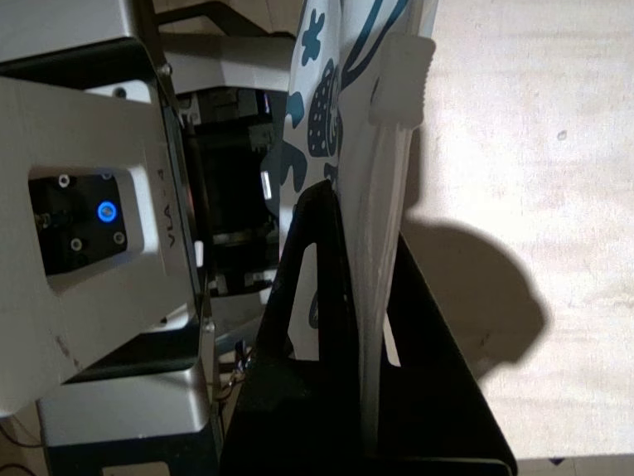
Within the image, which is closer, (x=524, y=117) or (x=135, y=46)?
(x=524, y=117)

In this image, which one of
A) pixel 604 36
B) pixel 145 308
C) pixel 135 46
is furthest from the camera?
pixel 135 46

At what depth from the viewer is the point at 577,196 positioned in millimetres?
283

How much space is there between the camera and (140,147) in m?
0.38

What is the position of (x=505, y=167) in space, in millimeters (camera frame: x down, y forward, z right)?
(-38, 286, 99)

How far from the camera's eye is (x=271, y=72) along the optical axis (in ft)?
2.72

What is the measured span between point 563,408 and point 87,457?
0.37 m

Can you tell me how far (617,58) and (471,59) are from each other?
0.233 ft

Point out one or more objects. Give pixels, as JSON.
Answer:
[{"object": "bag", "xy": [341, 43]}]

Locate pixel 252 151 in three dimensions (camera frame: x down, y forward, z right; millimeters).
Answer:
(-150, 907, -112)

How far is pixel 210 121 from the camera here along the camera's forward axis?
909mm

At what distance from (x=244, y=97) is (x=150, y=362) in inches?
21.19

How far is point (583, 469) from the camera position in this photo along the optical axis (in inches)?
47.00

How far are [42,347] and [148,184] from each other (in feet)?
0.58

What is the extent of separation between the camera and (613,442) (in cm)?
29.7

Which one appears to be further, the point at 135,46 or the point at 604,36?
the point at 135,46

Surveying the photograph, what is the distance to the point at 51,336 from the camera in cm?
24.1

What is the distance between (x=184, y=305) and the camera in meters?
0.43
